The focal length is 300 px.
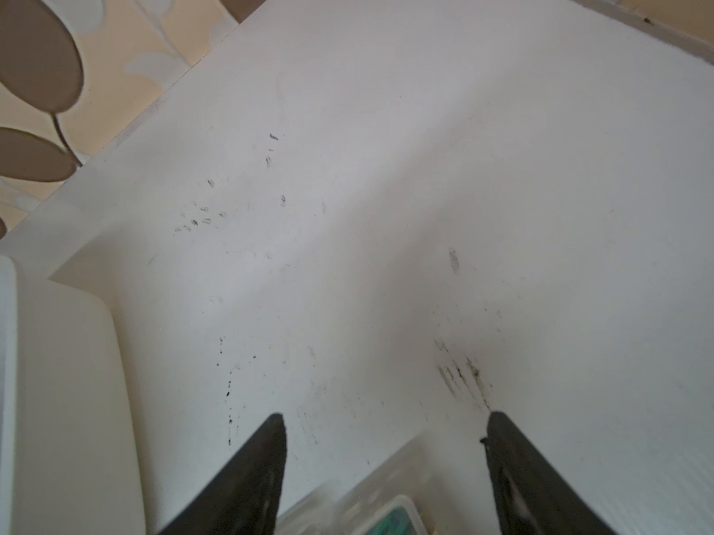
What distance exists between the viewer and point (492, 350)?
5.78 inches

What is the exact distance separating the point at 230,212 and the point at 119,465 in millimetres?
175

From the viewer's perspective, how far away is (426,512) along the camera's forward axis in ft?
0.450

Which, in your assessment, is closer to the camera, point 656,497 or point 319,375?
point 656,497

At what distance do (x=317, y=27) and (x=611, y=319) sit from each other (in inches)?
13.82

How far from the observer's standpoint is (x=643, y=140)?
0.148 meters

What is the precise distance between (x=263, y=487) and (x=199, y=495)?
0.91 inches

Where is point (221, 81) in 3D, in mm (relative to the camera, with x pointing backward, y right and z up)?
(-353, -152, 198)

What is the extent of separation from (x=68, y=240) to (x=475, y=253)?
0.439 meters

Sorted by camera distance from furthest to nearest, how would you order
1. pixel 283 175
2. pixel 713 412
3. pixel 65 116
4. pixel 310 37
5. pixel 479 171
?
pixel 65 116 → pixel 310 37 → pixel 283 175 → pixel 479 171 → pixel 713 412

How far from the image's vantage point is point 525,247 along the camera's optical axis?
6.13 inches

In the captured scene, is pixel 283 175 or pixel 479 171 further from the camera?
pixel 283 175

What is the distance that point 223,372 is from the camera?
0.211m

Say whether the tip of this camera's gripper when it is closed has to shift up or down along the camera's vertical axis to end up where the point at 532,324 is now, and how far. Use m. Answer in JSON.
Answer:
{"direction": "up", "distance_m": 0.022}

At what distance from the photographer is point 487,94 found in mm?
198

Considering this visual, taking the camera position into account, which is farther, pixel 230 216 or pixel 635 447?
pixel 230 216

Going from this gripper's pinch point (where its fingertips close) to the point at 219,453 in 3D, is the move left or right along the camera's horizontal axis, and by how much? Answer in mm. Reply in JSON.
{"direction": "left", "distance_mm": 92}

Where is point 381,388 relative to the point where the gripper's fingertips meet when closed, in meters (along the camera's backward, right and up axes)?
(-0.069, 0.005, -0.013)

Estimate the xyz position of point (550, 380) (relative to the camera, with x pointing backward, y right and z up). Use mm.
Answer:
(-133, 91, -49)

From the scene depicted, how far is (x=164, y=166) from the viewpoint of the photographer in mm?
337

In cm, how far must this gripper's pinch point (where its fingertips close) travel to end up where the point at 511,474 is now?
3.8

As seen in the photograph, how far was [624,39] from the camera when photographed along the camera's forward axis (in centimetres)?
17.0

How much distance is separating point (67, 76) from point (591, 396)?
0.554 meters

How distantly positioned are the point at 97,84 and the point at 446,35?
406 millimetres

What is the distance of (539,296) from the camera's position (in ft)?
0.478

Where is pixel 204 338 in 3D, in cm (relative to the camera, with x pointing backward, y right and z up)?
(-22.9, -10.9, -4.8)

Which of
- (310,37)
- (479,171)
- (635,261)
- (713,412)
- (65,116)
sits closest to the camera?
(713,412)
